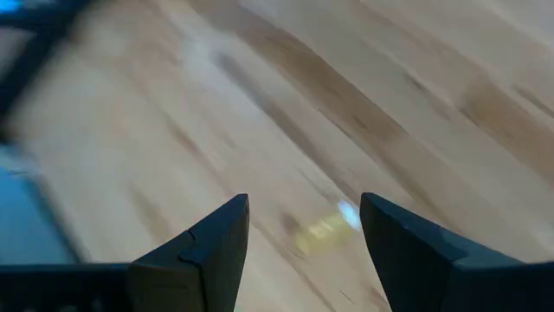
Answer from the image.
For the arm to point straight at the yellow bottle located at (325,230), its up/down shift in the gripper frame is 11.8 cm down.
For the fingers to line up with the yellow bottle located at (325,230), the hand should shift 3.3 cm to the right.
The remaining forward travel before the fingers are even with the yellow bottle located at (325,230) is 14.9 cm.
